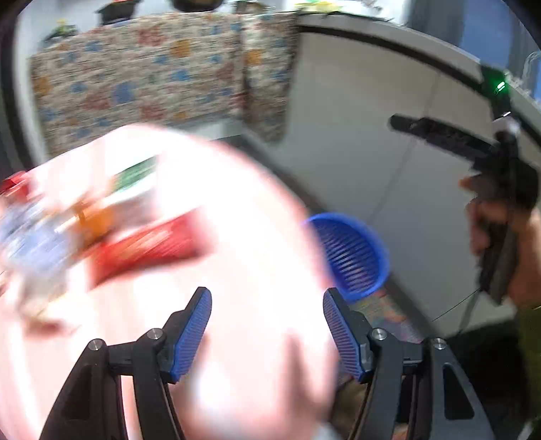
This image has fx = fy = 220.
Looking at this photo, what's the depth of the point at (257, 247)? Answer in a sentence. The distance from the camera to the point at (257, 247) is 197 mm.
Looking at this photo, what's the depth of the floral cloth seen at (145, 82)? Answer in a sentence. The distance from the camera to the floral cloth seen at (145, 82) is 665 mm.
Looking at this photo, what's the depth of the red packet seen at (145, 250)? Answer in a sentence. The distance from the camera to the red packet seen at (145, 250) is 160 mm.
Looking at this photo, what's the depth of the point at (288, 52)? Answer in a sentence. The distance from the camera to the point at (288, 52) is 640 mm.
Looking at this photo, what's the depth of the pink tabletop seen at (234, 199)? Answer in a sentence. The distance from the camera to the pink tabletop seen at (234, 199) is 236 mm.
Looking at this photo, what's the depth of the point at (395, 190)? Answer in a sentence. The distance from the camera to the point at (395, 190) is 555 mm.
